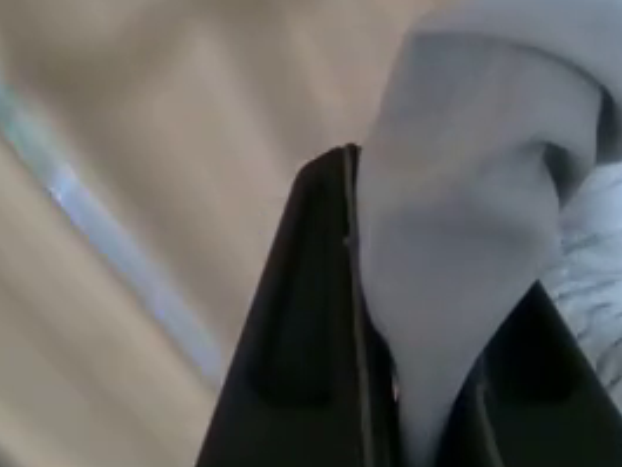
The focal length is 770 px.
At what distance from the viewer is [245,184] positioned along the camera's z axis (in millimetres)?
841

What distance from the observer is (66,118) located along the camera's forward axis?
0.708m

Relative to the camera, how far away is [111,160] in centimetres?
76.0

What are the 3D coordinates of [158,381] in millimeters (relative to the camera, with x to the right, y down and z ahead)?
(-200, 192, 1017)

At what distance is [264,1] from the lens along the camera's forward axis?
0.723 metres

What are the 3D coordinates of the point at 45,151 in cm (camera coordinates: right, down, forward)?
(-24.4, -7.7, 71.0)

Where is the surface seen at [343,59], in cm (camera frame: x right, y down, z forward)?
(3.3, -17.8, 78.1)

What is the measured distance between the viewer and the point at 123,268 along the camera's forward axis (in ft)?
2.769

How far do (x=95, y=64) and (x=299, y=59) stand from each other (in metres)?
0.202

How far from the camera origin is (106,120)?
0.741m

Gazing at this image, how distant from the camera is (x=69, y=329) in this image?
93.9 cm

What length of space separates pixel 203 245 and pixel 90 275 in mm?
127

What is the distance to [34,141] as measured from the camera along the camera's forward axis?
2.303ft

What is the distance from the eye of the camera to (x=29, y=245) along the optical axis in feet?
2.647
